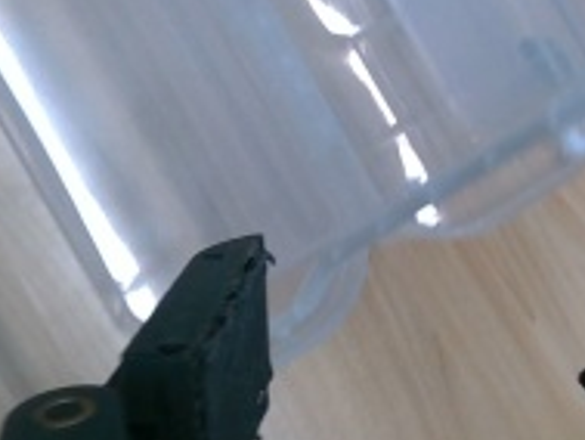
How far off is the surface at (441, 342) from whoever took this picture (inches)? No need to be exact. About 13 in from the camera.
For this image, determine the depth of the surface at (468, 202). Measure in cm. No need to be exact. 35 cm or so.
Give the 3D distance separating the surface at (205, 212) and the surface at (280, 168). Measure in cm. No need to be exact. Somewhere around 4 cm.
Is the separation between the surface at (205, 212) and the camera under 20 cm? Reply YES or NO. NO
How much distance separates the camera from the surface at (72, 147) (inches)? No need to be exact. It's roughly 12 in from the lens.
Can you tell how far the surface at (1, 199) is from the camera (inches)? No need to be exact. It's roughly 11 in from the lens.
